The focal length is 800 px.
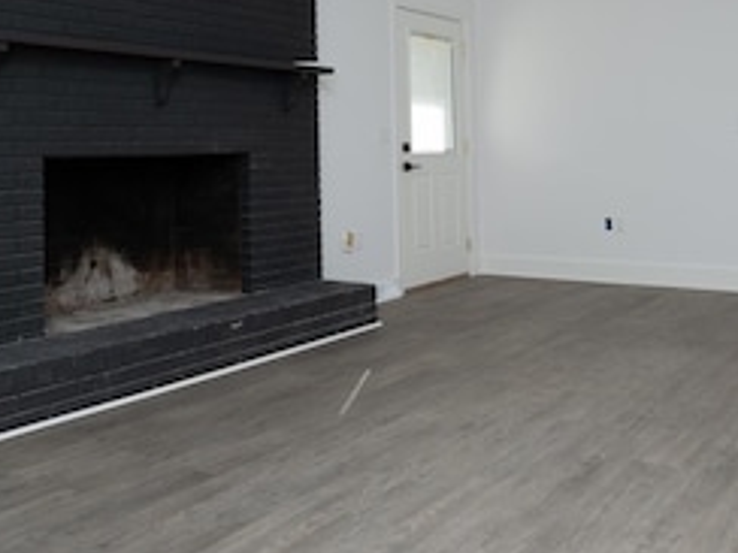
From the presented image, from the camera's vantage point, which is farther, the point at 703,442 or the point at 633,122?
the point at 633,122

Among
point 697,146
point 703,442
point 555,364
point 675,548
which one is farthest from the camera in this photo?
point 697,146

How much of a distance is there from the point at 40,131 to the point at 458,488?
8.26 ft

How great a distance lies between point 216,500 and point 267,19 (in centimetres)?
307

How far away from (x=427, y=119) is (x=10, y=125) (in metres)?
3.18

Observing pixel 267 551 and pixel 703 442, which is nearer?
pixel 267 551

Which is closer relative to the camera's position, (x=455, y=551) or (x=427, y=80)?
(x=455, y=551)

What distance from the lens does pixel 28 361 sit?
11.7 ft

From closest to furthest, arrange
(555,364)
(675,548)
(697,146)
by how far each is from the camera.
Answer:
(675,548) → (555,364) → (697,146)

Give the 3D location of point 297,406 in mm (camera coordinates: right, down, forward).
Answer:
(-244, 502, 3559)

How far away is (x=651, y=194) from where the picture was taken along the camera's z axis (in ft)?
18.2

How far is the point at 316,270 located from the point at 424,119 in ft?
5.41

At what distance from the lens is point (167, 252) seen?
5291 millimetres

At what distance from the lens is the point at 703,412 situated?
3.07 meters

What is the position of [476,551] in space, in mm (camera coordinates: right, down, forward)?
(309, 703, 2233)

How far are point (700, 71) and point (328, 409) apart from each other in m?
3.55

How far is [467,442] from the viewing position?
9.79 feet

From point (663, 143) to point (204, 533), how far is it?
4.22m

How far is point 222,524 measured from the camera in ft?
8.36

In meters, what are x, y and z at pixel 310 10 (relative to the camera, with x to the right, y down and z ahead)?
(-0.35, -1.73, 5.11)

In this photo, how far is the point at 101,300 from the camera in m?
4.98

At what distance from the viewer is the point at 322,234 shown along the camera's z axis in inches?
211

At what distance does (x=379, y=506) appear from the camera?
2559mm
